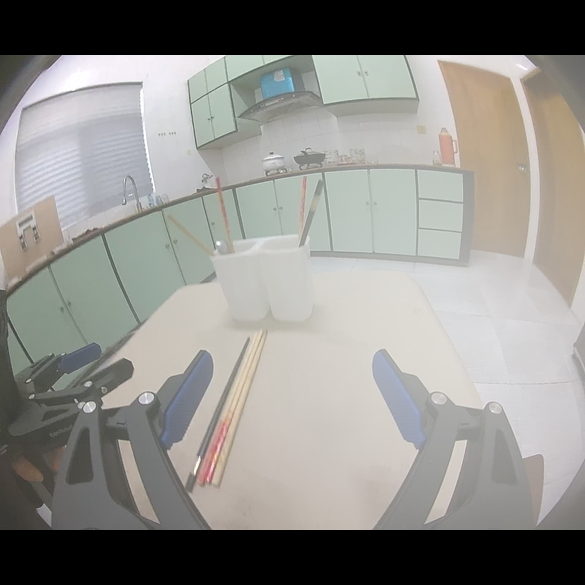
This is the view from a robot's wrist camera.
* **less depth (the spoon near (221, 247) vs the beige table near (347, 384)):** the beige table
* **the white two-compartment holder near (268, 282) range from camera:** 331mm
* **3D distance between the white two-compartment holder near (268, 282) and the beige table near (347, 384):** 182mm
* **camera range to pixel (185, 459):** 166mm
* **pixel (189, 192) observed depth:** 2095mm
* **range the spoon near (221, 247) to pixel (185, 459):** 317mm
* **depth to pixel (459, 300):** 1103mm
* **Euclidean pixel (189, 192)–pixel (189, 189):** 39mm
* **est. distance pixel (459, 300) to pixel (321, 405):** 1326mm
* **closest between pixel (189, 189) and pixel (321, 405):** pixel (321, 405)
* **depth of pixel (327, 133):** 1805mm
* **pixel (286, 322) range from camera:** 360mm
